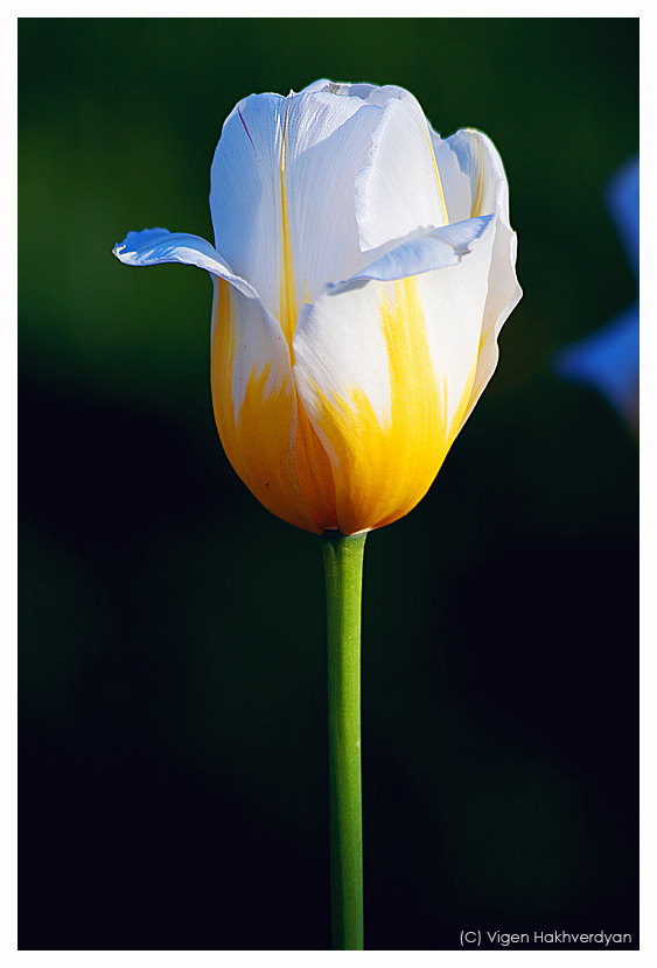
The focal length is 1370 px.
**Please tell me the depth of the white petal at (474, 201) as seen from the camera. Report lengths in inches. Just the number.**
8.0

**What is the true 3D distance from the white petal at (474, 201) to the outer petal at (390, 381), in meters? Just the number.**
0.032

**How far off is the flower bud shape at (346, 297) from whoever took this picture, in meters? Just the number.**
0.187

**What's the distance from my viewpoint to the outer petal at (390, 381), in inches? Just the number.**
7.6

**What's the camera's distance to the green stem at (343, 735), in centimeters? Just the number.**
20.1

